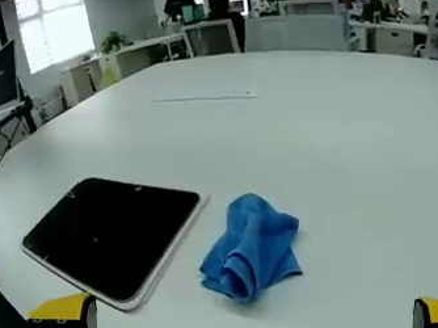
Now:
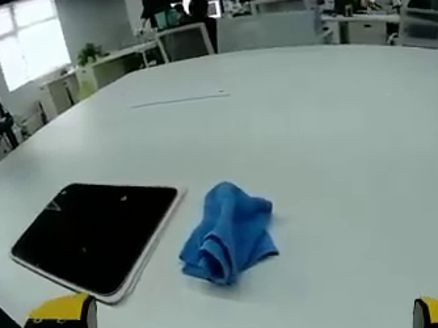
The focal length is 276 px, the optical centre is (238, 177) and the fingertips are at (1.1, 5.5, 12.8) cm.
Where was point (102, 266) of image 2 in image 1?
[119, 271]
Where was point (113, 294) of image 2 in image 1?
[128, 301]
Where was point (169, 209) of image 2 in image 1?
[190, 215]
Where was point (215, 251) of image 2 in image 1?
[240, 270]
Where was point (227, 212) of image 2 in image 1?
[253, 229]
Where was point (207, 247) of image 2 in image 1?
[231, 265]
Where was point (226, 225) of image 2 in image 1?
[251, 242]
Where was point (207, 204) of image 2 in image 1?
[231, 215]
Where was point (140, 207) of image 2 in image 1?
[160, 210]
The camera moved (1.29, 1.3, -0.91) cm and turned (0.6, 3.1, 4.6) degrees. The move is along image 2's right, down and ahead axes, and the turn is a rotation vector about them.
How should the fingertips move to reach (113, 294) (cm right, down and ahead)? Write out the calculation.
Same point in image 1: (128, 301)
Lens distortion: noticeable, but triangulation still works here
Corrected for the turn = (128, 301) rotated by (-0.6, -3.1, -4.6) degrees = (121, 317)
Disparity in y = 317 - 294 = 23 px
Pixels from centre = 317 - 177 = 140 px
Depth = (focal length × move down - pixels from centre × move ahead) / disparity = (276 × 1.3 - 140 × (-0.91)) / 23 = (358.8 - (-127.4)) / 23 = 486.2 / 23 = 21.1 cm
Right of the camera ≈ -11.1 cm
Down from the camera ≈ 10.3 cm
From the fingertips = (right, down, depth) - fingertips = (-11.1, 10.3, 21.1) - (1.1, 5.5, 12.8) = (-12.2, 4.8, 8.3) cm
Is that point where the fingertips would close? no
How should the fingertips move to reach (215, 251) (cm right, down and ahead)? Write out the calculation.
Same point in image 1: (240, 270)
Lens distortion: small
Corrected for the turn = (240, 270) rotated by (-0.6, -3.1, -4.6) degrees = (233, 273)
Disparity in y = 273 - 251 = 22 px
Pixels from centre = 273 - 177 = 96 px
Depth = (focal length × move down - pixels from centre × move ahead) / disparity = (276 × 1.3 - 96 × (-0.91)) / 22 = (358.8 - (-87.36)) / 22 = 446.16 / 22 = 20.3 cm
Right of the camera = (x - centre x) × depth / focal length = (215 - 238) × 20.3 / 276 = -1.7 cm
Down from the camera = (y - centre y) × depth / focal length = (251 - 177) × 20.3 / 276 = 5.4 cm
From the fingertips = (right, down, depth) - fingertips = (-1.7, 5.4, 20.3) - (1.1, 5.5, 12.8) = (-2.8, -0.1, 7.5) cm
Is that point where the fingertips would close? no
